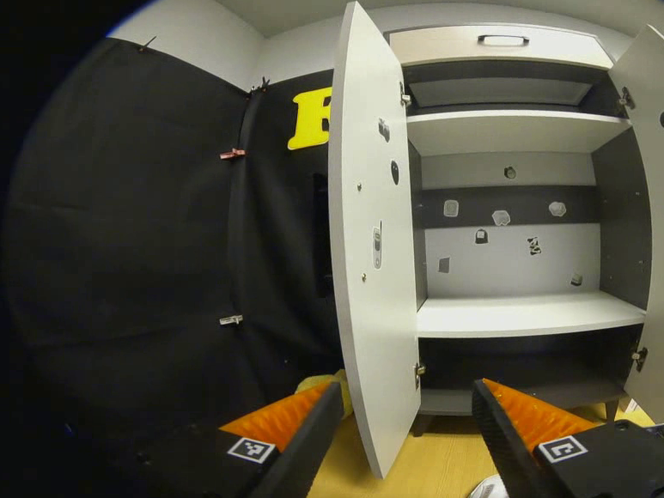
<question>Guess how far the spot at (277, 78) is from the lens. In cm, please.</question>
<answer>About 108.0 centimetres</answer>
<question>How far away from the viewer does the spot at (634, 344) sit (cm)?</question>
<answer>About 24.5 centimetres</answer>
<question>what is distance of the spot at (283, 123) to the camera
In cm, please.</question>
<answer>About 103.1 centimetres</answer>
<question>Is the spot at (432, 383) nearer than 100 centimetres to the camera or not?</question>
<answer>Yes</answer>
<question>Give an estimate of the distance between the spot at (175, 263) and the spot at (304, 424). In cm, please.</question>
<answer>About 90.2 centimetres</answer>
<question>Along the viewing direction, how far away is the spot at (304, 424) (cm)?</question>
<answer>About 10.3 centimetres</answer>
